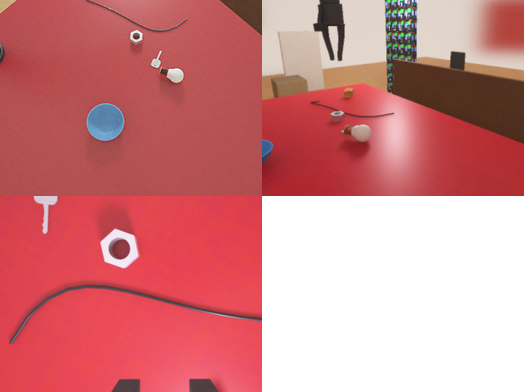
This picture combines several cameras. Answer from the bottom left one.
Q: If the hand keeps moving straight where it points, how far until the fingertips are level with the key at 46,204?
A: 6.6in forward.
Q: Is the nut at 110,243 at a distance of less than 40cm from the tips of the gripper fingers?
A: Yes.
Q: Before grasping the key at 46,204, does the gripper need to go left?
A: Yes.
